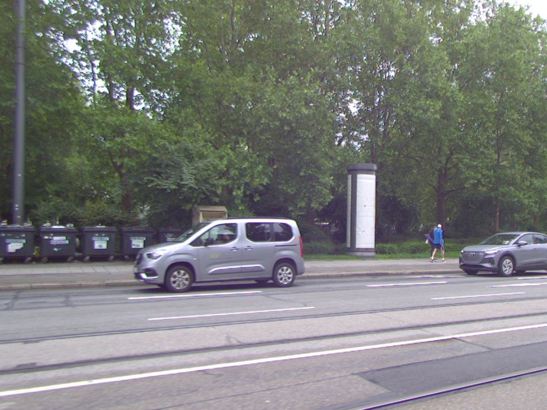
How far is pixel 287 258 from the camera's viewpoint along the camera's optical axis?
13.0 metres

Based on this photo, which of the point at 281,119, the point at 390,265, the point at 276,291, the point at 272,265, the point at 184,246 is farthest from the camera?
the point at 281,119

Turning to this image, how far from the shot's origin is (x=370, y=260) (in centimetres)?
2013

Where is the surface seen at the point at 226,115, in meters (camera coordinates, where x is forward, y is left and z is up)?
(22.24, 2.08, 3.92)

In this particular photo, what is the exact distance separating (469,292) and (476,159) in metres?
17.9

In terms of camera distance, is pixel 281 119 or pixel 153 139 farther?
pixel 281 119

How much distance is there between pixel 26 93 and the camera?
19.3m

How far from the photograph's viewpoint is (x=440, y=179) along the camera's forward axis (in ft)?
114

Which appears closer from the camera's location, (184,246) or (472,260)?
(184,246)

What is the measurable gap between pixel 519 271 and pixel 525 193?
14684mm

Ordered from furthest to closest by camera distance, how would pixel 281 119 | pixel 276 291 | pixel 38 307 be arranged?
pixel 281 119 → pixel 276 291 → pixel 38 307

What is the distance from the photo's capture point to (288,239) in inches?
511

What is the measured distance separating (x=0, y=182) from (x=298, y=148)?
13068mm

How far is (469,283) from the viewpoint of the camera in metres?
12.6

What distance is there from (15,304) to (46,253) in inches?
412

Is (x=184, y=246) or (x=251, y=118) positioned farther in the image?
(x=251, y=118)

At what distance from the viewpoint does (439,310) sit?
8044 mm

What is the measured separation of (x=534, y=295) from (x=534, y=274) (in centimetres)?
616

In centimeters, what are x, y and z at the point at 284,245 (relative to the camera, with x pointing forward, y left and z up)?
(1292, -33, -106)

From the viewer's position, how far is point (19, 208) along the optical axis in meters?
19.0

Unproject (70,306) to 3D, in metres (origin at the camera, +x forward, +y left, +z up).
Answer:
(8.84, 3.58, -1.74)

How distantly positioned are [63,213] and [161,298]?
1100 cm

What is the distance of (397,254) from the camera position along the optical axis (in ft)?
76.1
